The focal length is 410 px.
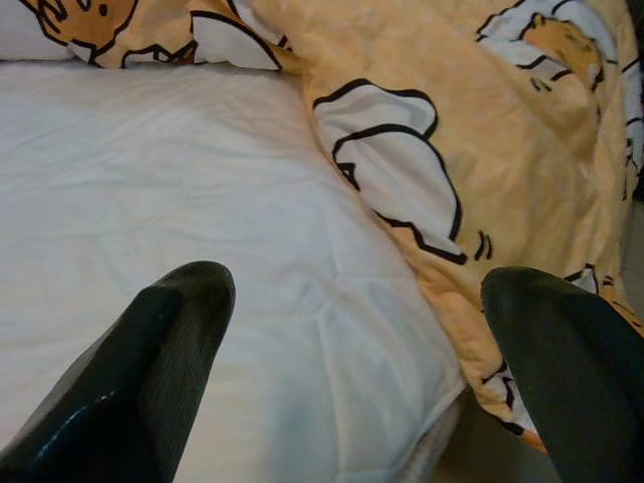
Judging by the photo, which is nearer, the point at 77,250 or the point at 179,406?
the point at 179,406

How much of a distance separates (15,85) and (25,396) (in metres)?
0.38

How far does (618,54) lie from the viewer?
0.55 meters

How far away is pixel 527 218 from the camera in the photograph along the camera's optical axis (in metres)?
0.33

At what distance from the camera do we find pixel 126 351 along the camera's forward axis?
6.3cm

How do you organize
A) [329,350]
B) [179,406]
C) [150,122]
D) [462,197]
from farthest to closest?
[150,122] > [462,197] > [329,350] > [179,406]

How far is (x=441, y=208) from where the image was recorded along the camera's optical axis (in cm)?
29.5

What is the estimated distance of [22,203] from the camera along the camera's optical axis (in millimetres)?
316

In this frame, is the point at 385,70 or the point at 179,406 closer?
the point at 179,406

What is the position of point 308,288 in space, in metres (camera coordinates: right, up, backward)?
(-0.011, -0.030, -0.273)

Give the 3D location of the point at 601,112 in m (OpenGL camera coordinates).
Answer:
(0.302, 0.144, -0.443)

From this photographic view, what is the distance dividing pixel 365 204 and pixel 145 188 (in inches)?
6.89

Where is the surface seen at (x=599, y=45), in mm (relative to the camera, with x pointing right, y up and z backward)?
(369, 266, -545)

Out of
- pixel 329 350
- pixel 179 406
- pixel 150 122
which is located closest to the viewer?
pixel 179 406

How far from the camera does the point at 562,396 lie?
73mm

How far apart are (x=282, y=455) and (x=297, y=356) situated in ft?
0.17

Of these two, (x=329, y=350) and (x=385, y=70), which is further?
(x=385, y=70)

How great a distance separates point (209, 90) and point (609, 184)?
1.331ft

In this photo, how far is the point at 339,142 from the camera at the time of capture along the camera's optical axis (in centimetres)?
32.0

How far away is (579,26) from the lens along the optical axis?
54.9 centimetres

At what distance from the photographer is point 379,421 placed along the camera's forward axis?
24.6cm

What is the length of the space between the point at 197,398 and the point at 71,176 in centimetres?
32.2

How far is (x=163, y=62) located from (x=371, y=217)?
33.0 cm
